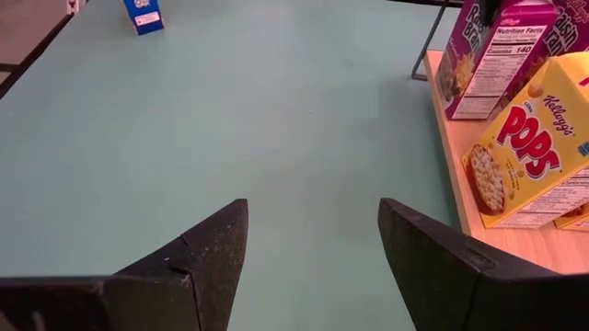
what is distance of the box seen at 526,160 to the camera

Looks like 0.208 metres.

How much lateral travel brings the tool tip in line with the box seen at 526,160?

About 0.154 metres right, I think.

